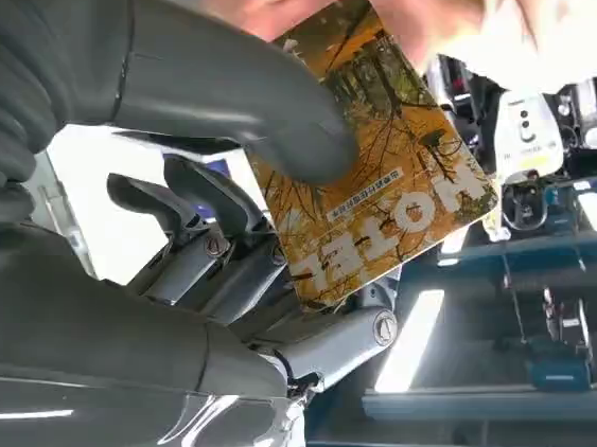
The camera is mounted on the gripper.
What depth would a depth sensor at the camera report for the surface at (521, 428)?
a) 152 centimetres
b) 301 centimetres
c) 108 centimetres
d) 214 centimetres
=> d
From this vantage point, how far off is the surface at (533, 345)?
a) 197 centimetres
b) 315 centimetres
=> a
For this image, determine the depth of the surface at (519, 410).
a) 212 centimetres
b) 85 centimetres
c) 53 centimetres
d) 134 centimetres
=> a
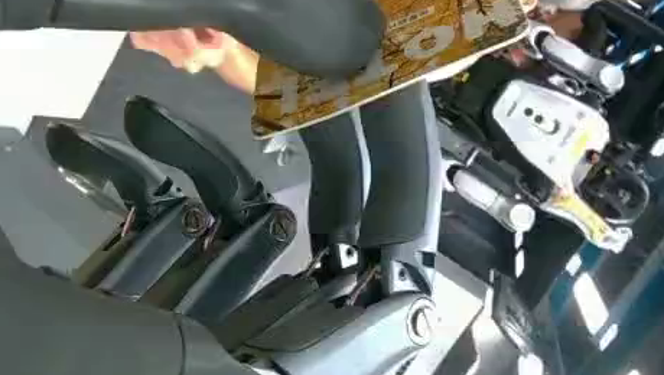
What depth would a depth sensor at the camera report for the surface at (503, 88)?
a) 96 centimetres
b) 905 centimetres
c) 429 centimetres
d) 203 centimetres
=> d
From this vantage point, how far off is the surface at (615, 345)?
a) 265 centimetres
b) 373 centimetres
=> b
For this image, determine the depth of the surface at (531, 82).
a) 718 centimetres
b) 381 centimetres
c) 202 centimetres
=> c
